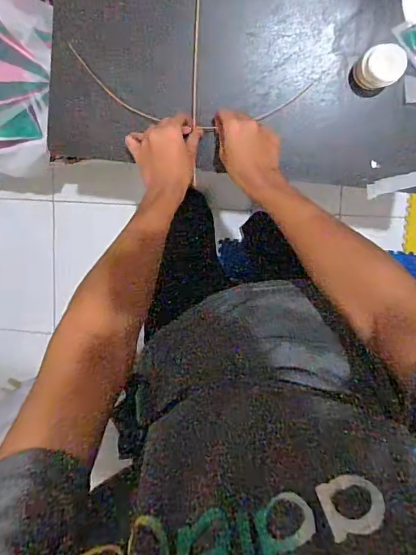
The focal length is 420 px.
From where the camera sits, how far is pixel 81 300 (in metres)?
0.409

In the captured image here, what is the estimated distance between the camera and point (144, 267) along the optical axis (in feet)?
1.582

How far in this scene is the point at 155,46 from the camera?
62.8 centimetres

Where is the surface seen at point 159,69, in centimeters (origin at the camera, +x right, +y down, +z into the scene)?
(-8.0, -34.6, 64.0)

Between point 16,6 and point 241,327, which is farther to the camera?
point 16,6

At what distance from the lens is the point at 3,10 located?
0.829 m

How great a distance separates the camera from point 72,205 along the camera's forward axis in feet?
4.804

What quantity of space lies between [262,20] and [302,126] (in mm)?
183

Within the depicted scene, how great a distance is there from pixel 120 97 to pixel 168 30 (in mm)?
135

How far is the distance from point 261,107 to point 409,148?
24.1 cm

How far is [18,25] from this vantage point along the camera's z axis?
33.26 inches

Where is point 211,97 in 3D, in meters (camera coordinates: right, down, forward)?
(0.006, -0.309, 0.669)

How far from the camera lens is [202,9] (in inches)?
24.15

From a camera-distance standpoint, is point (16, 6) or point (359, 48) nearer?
point (359, 48)

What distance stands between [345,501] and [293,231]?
30.7 centimetres

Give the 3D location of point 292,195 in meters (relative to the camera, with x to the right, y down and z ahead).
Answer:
(0.106, -0.108, 0.525)

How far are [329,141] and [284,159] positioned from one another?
0.078 m

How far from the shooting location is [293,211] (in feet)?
1.709

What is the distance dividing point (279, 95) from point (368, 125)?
0.480ft

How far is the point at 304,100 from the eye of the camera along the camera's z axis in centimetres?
63.6
